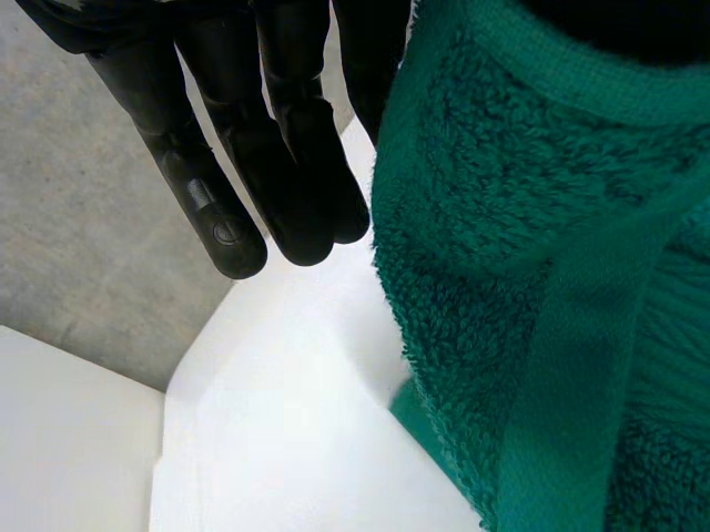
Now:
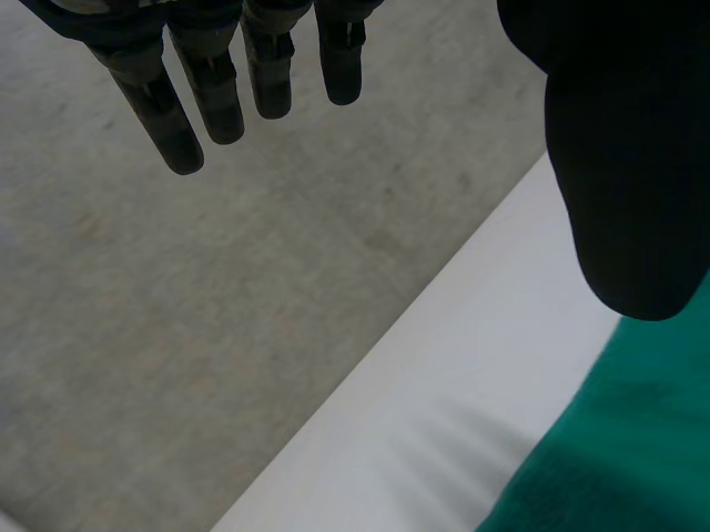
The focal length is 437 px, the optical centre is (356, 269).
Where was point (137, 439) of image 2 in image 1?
[109, 230]
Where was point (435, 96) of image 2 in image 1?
out of view
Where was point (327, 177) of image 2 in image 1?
out of view
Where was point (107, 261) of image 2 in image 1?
out of view
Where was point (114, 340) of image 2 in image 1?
[47, 115]
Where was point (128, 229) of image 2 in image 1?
out of view
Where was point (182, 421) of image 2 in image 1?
[157, 207]
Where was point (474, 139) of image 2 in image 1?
out of view
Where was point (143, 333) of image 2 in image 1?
[82, 103]
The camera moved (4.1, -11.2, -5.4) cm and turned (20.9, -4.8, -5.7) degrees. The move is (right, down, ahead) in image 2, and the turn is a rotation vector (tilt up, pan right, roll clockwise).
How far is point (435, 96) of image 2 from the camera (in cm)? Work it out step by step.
Match in image 1: out of view, so can't triangulate
Estimated depth ≈ 72.8 cm
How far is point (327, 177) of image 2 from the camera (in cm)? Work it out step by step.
Match in image 1: out of view, so can't triangulate
Estimated depth ≈ 67.3 cm
